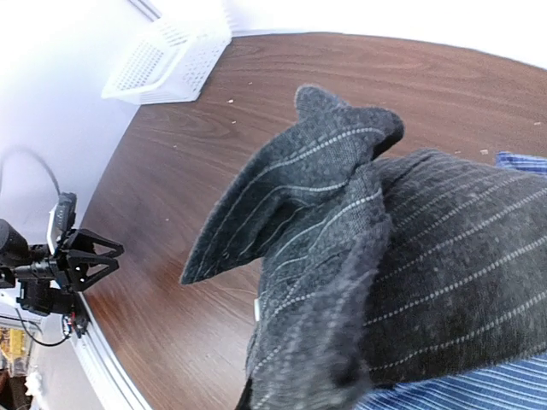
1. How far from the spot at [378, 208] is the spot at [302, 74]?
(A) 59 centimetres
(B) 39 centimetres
(B) 39 centimetres
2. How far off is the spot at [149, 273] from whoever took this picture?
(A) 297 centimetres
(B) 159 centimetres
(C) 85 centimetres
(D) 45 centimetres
(D) 45 centimetres
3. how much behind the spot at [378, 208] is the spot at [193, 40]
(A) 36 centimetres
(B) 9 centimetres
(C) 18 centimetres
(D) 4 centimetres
(A) 36 centimetres
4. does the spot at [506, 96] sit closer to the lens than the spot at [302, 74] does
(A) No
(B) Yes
(B) Yes
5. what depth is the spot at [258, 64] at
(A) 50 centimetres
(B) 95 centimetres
(A) 50 centimetres
